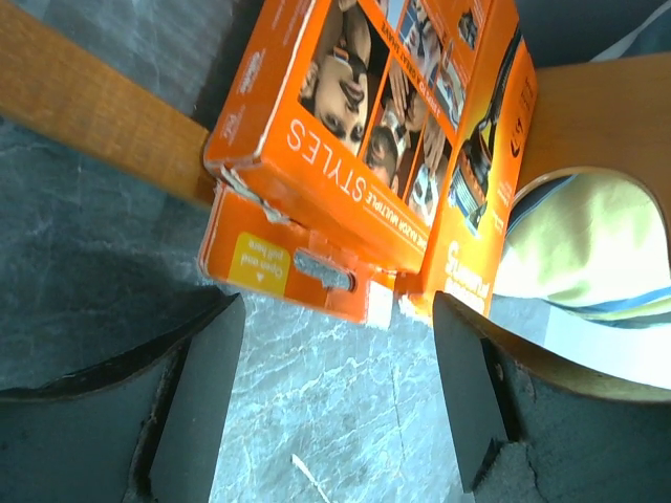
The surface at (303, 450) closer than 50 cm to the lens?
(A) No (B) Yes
B
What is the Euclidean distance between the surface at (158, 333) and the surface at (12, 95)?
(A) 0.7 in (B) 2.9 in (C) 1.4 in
B
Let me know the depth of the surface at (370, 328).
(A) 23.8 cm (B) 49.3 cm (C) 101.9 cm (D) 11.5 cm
A
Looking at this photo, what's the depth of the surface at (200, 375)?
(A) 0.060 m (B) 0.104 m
B
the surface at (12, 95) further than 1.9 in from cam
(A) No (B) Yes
B
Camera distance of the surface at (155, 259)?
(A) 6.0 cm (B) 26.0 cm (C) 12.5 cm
C
